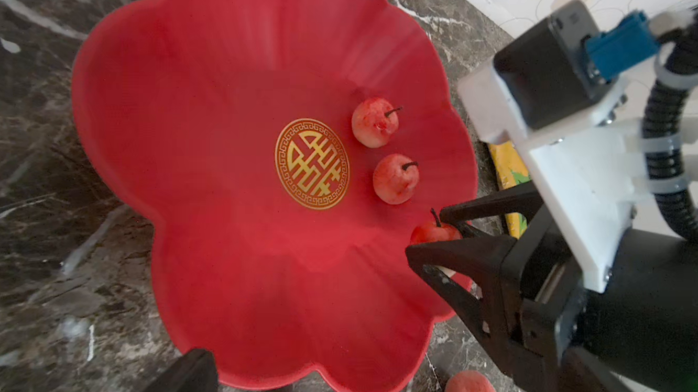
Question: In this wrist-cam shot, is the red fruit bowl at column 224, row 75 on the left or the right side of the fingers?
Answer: I'd say left.

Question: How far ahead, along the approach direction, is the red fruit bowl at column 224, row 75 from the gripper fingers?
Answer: Looks like 14.2 cm.

